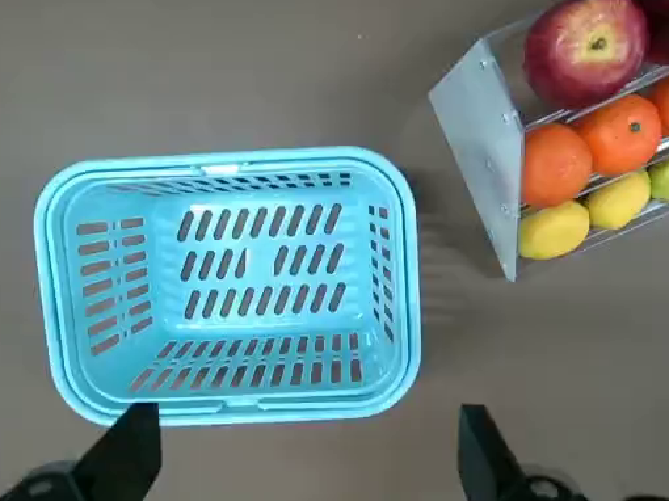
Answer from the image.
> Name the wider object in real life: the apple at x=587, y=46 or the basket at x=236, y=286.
The basket
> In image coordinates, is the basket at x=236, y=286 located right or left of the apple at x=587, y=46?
Left
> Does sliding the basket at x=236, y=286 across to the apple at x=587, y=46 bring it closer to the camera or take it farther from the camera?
Closer
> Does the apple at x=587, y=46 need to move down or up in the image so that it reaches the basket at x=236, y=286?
Down
